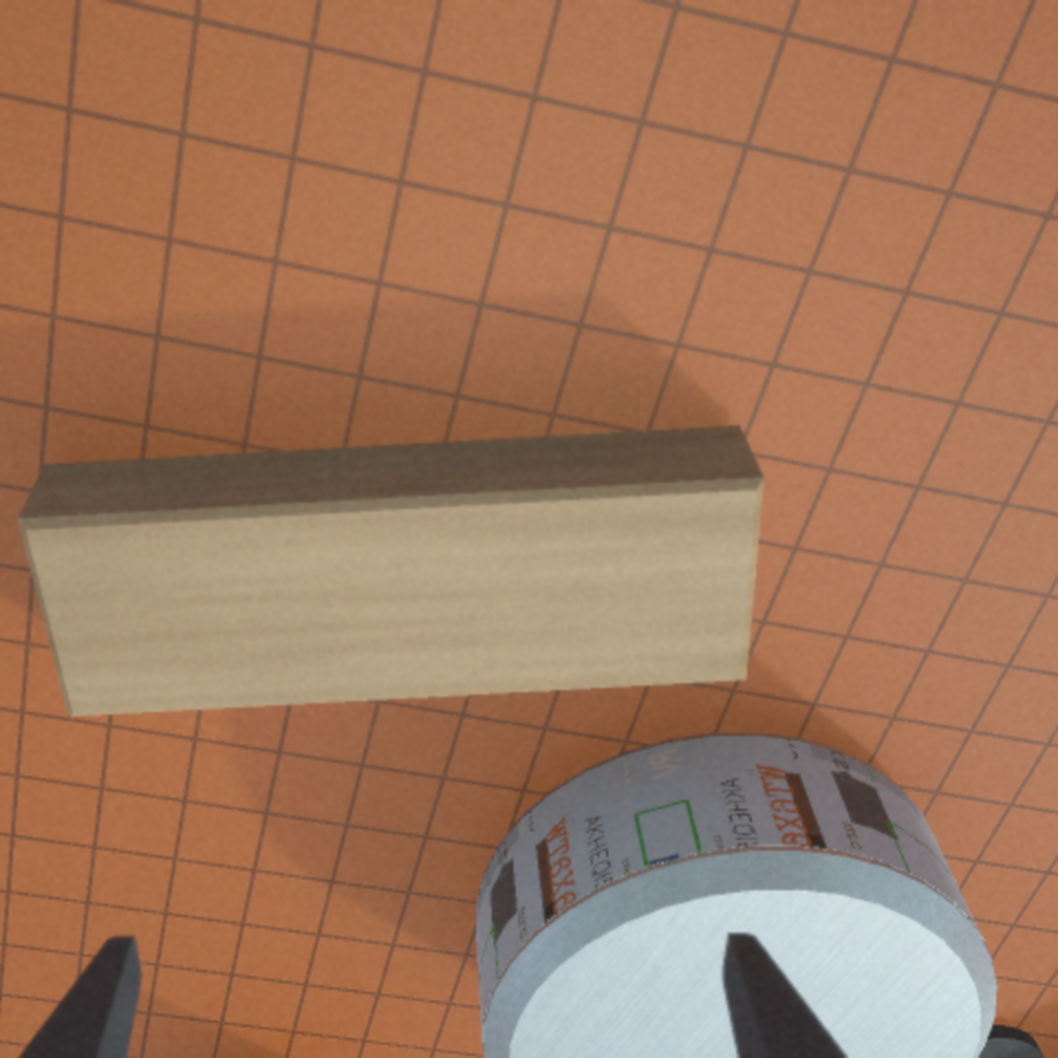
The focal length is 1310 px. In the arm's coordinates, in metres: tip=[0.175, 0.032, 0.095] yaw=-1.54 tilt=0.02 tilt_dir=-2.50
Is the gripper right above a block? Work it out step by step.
Block: pixel (397, 569)
Going straight down, the gripper lands at: (425, 615)
Gap right in the picture ≈ -0.004 m
Gap up in the picture ≈ 0.007 m
Picture right, in the arm's axes = (cos(yaw), sin(yaw)) = (cos(-1.54), sin(-1.54)) = (0.031, -1.000)
Picture up, in the arm's axes = (-sin(yaw), cos(yaw)) = (1.000, 0.031)
Move = gap right × picture right + gap up × picture up = -0.004 × (0.031, -1.000) + 0.007 × (1.000, 0.031) = (0.007, 0.004) m
Target = tip + move = (0.175, 0.032) + (0.007, 0.004) = (0.182, 0.036) m
Distance to move = √(0.007² + 0.004²) = 0.008 m
Lined up (within 0.02 m)? 0.008 < 0.02, so yes
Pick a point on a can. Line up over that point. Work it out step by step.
Can: pixel (710, 860)
Going straight down, the gripper lands at: (425, 615)
Gap right in the picture ≈ 0.042 m
Gap up in the picture ≈ -0.036 m
Picture right, in the arm's axes = (cos(yaw), sin(yaw)) = (cos(-1.54), sin(-1.54)) = (0.031, -1.000)
Picture up, in the arm's axes = (-sin(yaw), cos(yaw)) = (1.000, 0.031)
Move = gap right × picture right + gap up × picture up = 0.042 × (0.031, -1.000) + (-0.036) × (1.000, 0.031) = (-0.035, -0.043) m
Target = tip + move = (0.175, 0.032) + (-0.035, -0.043) = (0.140, -0.011) m
Distance to move = √((-0.035)² + (-0.043)²) = 0.055 m
Lined up before the move (within 0.02 m)? 0.055 ≥ 0.02, so no
